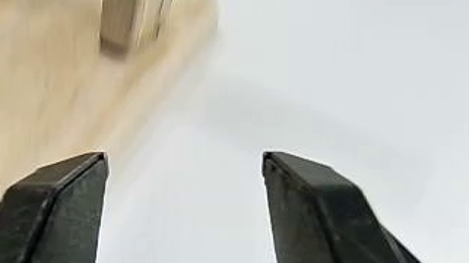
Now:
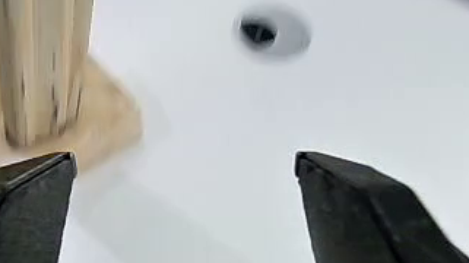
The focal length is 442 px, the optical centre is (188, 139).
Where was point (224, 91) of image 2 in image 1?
[274, 21]
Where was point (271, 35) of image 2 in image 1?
out of view
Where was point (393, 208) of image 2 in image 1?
on the gripper
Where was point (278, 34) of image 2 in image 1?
out of view
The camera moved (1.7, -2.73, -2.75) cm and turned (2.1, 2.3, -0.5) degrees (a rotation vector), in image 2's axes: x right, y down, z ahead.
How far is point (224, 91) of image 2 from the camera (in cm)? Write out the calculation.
Same point in image 1: (274, 21)
Lens distortion: small
Corrected for the turn = (274, 21) rotated by (-2.1, -2.3, 0.5) degrees = (256, 40)
Parallax in y = 40 - 91 = -51 px
Pixels from centre = 40 - 139 = -99 px
Depth = (focal length × move down - pixels from centre × move ahead) / parallax = (442 × (-2.73) - (-99) × (-2.75)) / (-51) = (-1206.66 - 272.25) / (-51) = -1478.91 / (-51) = 29.0 cm
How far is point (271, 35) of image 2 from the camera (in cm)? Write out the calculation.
Same point in image 1: out of view, so can't triangulate
Depth by eye ≈ 32.2 cm
